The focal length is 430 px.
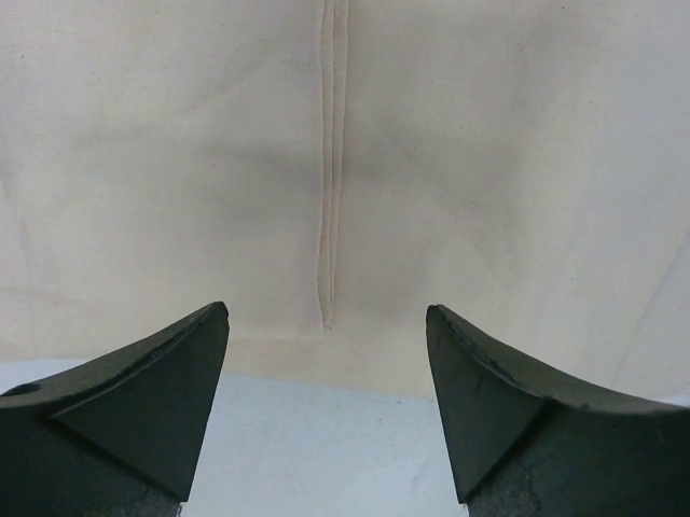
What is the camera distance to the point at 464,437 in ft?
0.342

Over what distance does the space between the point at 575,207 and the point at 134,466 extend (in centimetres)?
24.5

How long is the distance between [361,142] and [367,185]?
0.87 inches

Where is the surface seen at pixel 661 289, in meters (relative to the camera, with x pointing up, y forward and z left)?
(-0.017, 0.283, -0.215)

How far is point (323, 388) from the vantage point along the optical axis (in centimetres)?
27.9

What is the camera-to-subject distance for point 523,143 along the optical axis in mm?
217

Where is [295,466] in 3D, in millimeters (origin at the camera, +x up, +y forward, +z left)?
(-152, 314, 35)

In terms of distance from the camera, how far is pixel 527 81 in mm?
202

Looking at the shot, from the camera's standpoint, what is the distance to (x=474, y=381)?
0.096 metres

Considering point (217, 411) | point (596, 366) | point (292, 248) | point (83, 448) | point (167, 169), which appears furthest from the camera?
point (596, 366)

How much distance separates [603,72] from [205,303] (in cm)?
23.6

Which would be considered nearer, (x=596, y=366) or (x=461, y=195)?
(x=461, y=195)

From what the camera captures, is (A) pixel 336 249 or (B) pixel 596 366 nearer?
(A) pixel 336 249

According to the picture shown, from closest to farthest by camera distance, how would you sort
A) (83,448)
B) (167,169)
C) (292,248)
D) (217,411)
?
1. (83,448)
2. (167,169)
3. (292,248)
4. (217,411)

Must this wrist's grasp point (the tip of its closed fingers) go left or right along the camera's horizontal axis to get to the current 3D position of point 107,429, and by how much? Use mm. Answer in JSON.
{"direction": "left", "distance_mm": 36}

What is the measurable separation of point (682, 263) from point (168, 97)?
1.049 feet

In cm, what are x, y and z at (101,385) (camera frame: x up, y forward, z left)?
(-2.2, 7.6, 4.4)

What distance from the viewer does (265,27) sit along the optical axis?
0.573 feet

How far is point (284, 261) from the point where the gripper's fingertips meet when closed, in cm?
8.6

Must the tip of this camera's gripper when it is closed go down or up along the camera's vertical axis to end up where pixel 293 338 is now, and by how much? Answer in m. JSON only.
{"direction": "down", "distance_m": 0.028}

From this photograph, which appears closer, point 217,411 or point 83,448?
point 83,448

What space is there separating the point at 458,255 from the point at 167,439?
0.187 meters

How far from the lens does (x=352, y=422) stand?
30.0 centimetres

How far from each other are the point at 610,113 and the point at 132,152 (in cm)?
23.6

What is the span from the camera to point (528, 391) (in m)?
0.074

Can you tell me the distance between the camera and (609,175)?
9.20 inches

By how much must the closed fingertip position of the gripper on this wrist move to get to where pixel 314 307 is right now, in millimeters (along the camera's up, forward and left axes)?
(-8, 97, 12)
